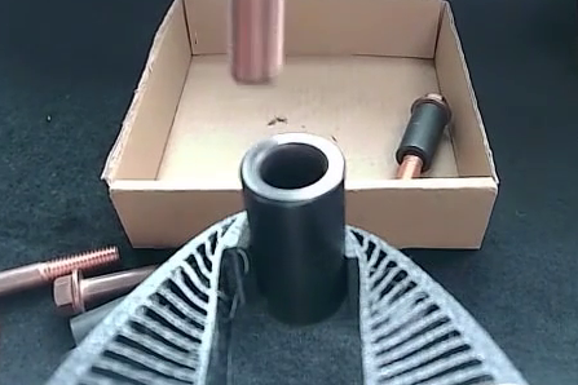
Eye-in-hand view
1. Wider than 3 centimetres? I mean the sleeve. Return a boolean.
False
